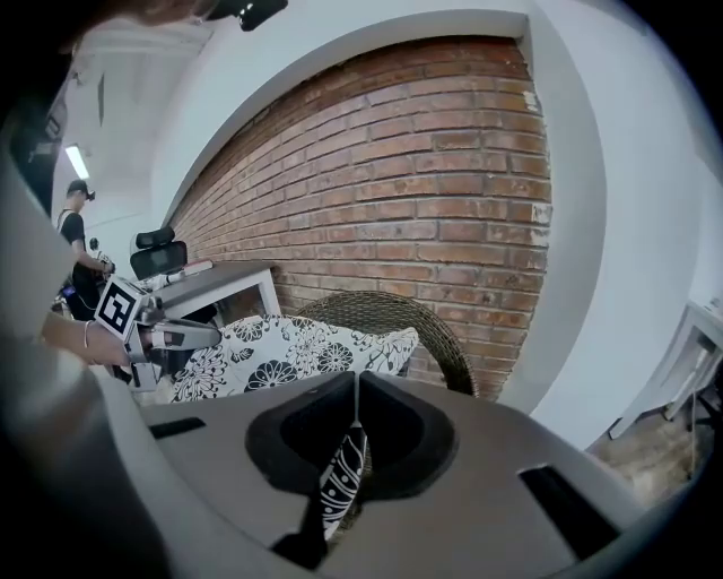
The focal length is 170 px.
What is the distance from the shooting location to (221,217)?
867 mm

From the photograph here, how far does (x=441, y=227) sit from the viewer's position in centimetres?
41.8

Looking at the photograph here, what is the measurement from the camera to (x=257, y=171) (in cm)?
62.2

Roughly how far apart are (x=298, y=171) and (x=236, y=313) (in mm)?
1188

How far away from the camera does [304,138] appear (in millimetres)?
480

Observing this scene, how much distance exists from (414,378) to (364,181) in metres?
0.735

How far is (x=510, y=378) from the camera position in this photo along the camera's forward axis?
44.3 centimetres

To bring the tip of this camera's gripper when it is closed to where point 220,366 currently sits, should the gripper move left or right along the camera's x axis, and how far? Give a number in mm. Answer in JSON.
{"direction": "left", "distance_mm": 217}

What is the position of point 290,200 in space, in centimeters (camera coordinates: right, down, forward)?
(-27.1, -34.1, 59.6)

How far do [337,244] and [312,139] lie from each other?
391 mm

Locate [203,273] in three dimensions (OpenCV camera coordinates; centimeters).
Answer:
(-81.5, -7.9, 70.3)

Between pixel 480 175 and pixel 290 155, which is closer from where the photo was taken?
pixel 480 175

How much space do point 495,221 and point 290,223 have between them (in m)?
0.687

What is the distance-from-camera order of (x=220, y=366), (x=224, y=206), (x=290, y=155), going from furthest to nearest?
(x=224, y=206) > (x=290, y=155) > (x=220, y=366)

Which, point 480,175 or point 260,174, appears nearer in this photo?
point 480,175

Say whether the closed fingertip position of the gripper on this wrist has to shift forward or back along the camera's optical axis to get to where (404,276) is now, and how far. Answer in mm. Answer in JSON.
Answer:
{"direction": "forward", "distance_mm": 403}

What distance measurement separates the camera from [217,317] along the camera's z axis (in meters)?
1.404

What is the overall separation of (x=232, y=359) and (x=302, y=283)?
0.507m

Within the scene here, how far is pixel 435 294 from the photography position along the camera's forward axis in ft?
1.597

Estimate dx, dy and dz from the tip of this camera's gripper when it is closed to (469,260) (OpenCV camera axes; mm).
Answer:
(300, -127, 306)

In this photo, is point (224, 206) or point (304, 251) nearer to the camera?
point (304, 251)

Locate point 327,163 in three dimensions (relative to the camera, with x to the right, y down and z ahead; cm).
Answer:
(-11.0, -41.2, 48.4)

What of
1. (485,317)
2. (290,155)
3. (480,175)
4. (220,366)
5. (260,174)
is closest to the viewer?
(220,366)

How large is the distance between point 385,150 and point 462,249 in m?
0.347

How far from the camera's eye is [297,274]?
2.321ft

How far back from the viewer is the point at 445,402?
0.222 feet

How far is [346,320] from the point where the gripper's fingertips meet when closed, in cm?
41.3
